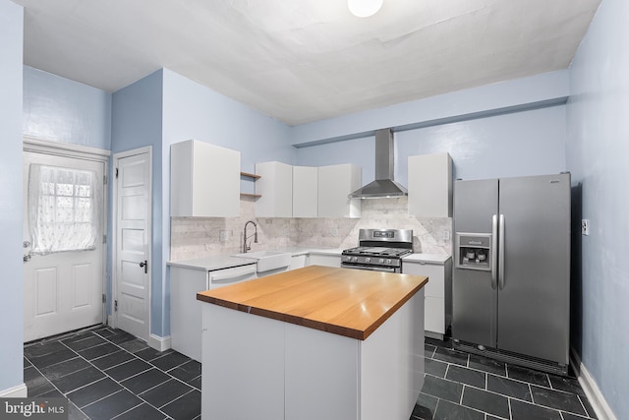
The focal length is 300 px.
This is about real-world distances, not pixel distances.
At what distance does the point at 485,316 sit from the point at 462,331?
284 millimetres

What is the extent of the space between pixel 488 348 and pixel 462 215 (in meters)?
1.33

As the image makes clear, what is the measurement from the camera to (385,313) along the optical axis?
137 cm

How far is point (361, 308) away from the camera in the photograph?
4.71 ft

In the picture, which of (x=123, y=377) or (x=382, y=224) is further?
(x=382, y=224)

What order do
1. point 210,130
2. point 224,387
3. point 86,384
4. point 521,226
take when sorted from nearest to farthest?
1. point 224,387
2. point 86,384
3. point 521,226
4. point 210,130

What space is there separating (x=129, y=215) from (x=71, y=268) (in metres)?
0.87

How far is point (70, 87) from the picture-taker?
3.33m

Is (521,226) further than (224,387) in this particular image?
Yes

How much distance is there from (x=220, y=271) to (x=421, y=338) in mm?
1852

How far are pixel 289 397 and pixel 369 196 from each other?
3058 millimetres

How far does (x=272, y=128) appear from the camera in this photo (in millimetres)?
4711

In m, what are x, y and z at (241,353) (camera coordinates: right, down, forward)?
(-0.37, 0.72, 1.51)

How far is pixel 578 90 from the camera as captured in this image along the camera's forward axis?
2.77 metres

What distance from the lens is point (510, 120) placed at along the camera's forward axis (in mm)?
3570

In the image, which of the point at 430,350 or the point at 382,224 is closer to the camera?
the point at 430,350

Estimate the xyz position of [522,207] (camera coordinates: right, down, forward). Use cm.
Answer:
(198, -3, 286)

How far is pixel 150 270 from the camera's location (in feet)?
10.4

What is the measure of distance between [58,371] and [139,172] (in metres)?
1.99

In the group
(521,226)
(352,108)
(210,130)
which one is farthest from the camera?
(352,108)

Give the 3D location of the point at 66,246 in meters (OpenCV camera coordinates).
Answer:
(-2.76, 0.40, 3.34)

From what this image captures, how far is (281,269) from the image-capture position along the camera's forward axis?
372cm

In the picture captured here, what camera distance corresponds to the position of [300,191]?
4566 mm
